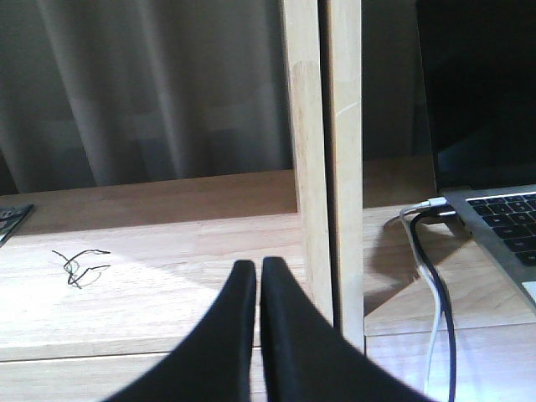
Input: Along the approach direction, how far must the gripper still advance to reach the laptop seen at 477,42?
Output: 37.1 cm forward.
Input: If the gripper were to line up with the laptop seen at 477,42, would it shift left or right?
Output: Going by the photo, right.
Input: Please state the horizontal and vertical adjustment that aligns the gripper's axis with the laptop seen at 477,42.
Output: The gripper should go 24.3 cm right and 4.8 cm up.
